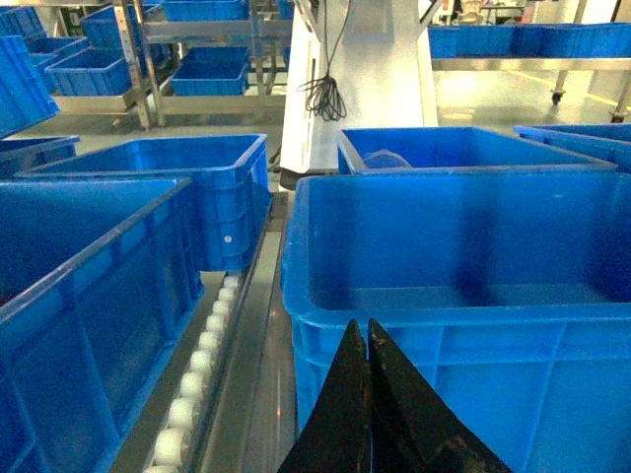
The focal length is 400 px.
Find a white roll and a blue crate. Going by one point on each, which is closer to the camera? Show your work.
White roll: pixel (184, 409), depth ≈ 37.4 cm
Blue crate: pixel (97, 250), depth ≈ 29.7 cm
Compare the depths: 29.7 < 37.4
Closer: blue crate
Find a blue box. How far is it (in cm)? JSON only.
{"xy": [494, 275], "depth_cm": 55.0}
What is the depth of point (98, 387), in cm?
29.8
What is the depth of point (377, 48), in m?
1.135
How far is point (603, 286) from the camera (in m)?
0.534
